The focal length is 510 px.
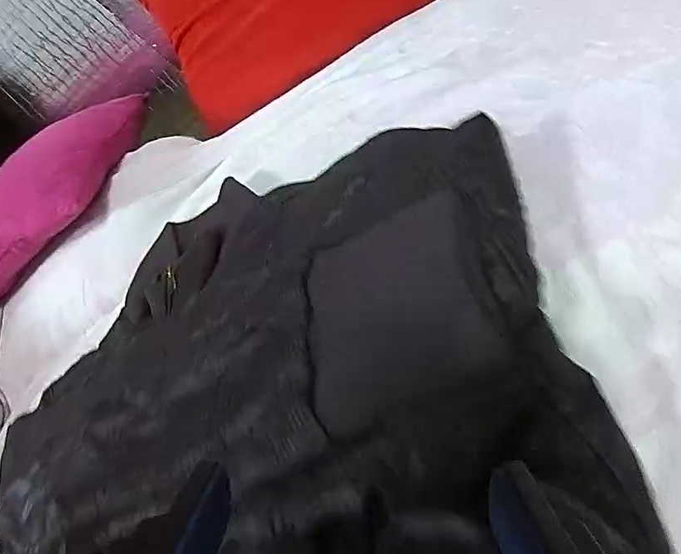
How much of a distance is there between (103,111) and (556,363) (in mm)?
781

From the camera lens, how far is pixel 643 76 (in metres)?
0.268

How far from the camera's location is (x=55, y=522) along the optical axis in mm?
268

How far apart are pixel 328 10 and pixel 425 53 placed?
24.2 cm

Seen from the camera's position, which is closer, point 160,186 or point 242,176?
point 242,176

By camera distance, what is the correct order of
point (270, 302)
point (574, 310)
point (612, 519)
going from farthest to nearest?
point (270, 302) > point (574, 310) > point (612, 519)

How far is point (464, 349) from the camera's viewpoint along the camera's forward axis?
0.600 feet

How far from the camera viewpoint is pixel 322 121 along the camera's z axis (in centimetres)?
48.7

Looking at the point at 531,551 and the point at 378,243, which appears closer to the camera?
the point at 531,551

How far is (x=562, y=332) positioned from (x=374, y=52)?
0.436m

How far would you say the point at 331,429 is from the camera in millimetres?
204

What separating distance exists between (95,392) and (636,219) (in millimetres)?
376

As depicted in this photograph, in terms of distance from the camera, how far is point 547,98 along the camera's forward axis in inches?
12.01

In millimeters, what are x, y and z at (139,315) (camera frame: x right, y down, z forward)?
(-175, 30, 419)

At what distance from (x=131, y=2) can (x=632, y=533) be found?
1000 millimetres

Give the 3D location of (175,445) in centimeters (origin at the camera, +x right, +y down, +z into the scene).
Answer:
(-8.9, 8.9, 25.3)

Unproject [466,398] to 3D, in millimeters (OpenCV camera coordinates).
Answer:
(44, 42, 169)

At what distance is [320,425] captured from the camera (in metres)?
0.209

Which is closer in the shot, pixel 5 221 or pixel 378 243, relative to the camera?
pixel 378 243

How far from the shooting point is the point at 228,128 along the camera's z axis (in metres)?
0.695

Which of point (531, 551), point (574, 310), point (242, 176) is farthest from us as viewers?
point (242, 176)

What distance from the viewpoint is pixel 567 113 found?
0.286 metres

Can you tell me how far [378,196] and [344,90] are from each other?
0.267 meters
